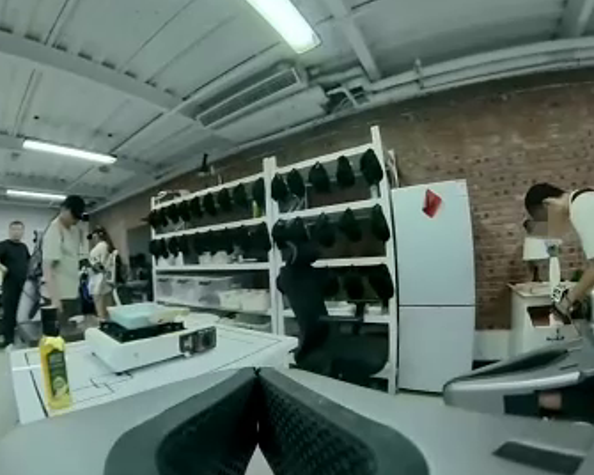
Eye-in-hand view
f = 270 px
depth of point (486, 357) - 2.23 metres
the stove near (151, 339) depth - 0.63 metres
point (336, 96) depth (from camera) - 2.67 metres
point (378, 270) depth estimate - 2.02 metres
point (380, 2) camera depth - 1.67 metres
